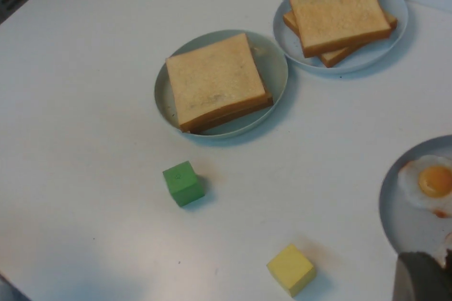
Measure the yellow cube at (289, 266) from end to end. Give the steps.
Real size ≈ 4.3 cm
Edge pixels: (277, 254), (306, 285)
Size in the image = √((306 − 277)² + (285 − 254)²) = 42 px
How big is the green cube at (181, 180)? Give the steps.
Real size ≈ 4.7 cm
Edge pixels: (174, 166), (192, 201)
Size in the image = √((192 − 174)² + (201 − 166)²) = 39 px
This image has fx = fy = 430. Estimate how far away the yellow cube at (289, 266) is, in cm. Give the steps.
Depth = focal length × real size ÷ size in the image = 430 × 4.3 ÷ 42 = 44.0 cm
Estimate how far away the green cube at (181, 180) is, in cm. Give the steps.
Depth = focal length × real size ÷ size in the image = 430 × 4.7 ÷ 39 = 51.8 cm
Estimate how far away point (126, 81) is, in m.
0.66
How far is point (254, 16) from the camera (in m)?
0.68
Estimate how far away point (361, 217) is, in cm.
48.8
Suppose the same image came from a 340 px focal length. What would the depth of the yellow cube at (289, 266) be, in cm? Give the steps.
Depth = focal length × real size ÷ size in the image = 340 × 4.3 ÷ 42 = 34.8 cm
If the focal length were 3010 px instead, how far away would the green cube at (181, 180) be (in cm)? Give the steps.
Depth = focal length × real size ÷ size in the image = 3010 × 4.7 ÷ 39 = 362.7 cm
